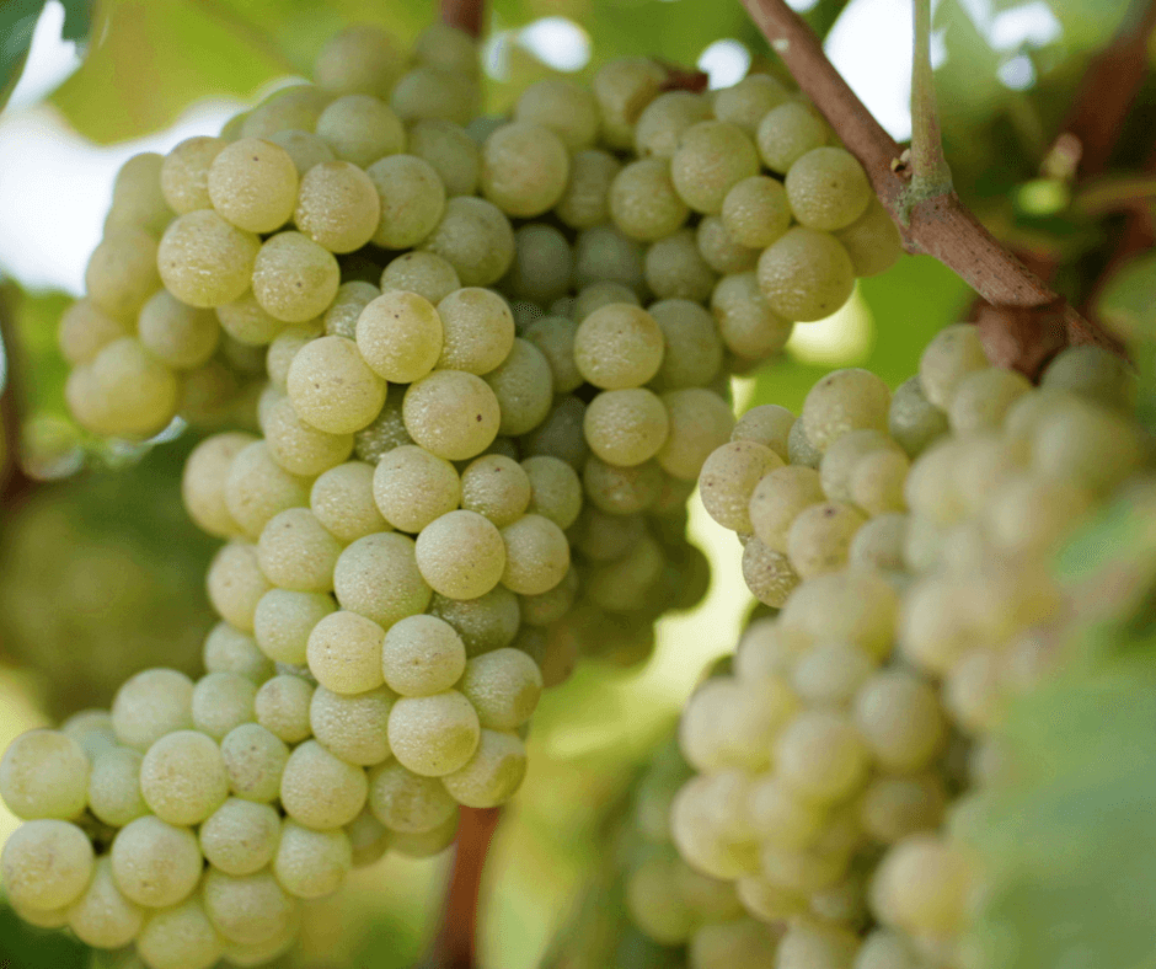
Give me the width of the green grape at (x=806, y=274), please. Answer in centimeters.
Around 1.4cm, I'd say.

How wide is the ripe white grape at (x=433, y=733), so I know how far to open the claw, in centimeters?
Something like 1.3cm.

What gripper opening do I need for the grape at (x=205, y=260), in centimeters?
About 1.5cm.

